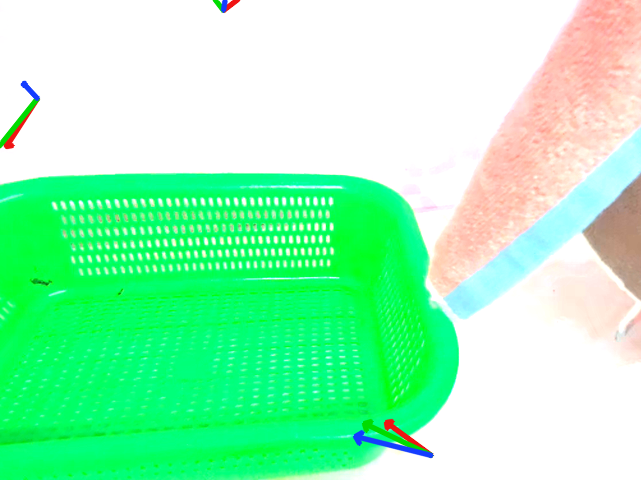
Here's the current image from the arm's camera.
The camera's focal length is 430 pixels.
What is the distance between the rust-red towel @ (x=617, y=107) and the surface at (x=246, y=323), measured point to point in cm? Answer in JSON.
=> {"result_cm": 33.1}
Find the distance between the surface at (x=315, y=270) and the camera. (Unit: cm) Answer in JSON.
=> {"result_cm": 43.9}
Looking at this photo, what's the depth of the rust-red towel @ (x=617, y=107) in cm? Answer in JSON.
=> {"result_cm": 13.4}
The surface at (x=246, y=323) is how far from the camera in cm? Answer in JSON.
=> {"result_cm": 39.9}
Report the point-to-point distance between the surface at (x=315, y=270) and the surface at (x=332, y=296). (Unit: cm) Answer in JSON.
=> {"result_cm": 3.3}
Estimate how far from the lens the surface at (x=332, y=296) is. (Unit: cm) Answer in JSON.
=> {"result_cm": 42.3}
